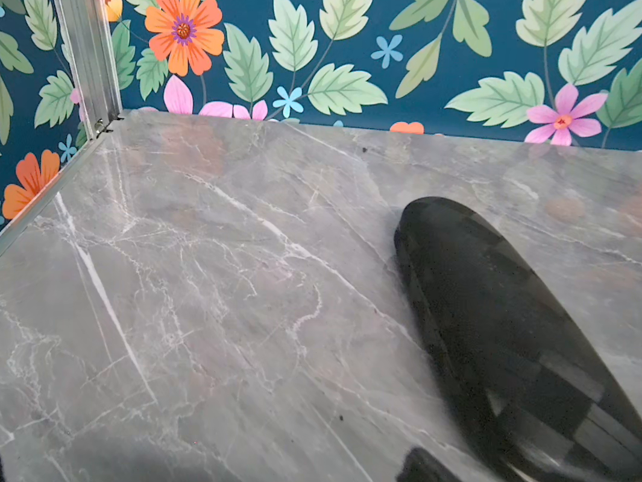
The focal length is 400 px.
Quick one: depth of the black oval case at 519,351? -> 7.9 inches, roughly.
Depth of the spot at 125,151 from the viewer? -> Somewhere near 13.9 inches.
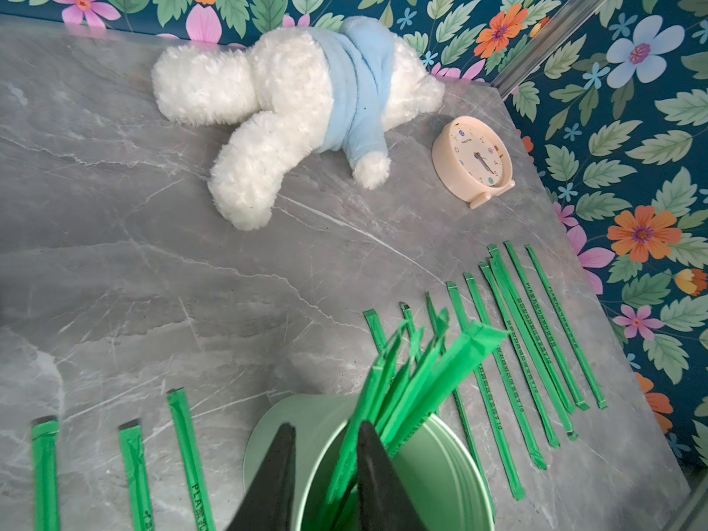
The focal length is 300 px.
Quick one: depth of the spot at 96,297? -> 9.0 inches, roughly.
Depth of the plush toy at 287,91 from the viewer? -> Somewhere near 10.7 inches.
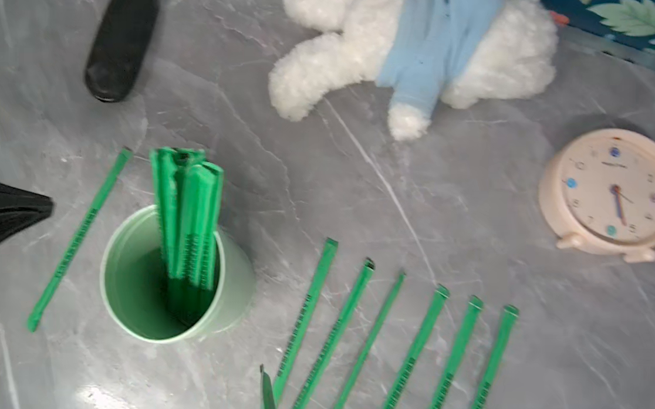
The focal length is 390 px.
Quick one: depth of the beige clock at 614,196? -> 18.5 inches, roughly.
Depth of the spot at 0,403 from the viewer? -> Somewhere near 15.7 inches.
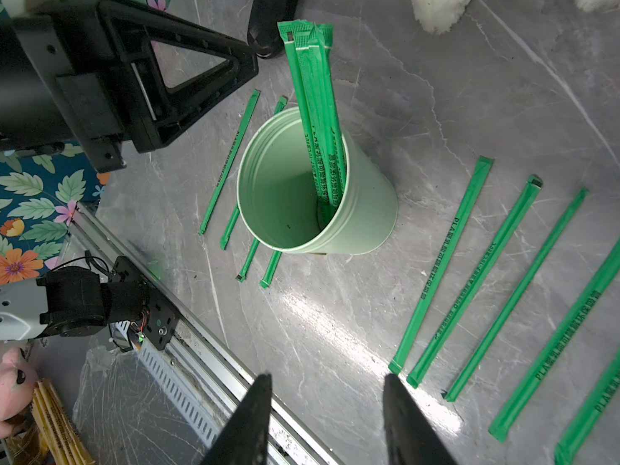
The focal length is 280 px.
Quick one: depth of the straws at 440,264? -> 11.7 inches, roughly.
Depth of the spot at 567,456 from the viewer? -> Somewhere near 9.4 inches.
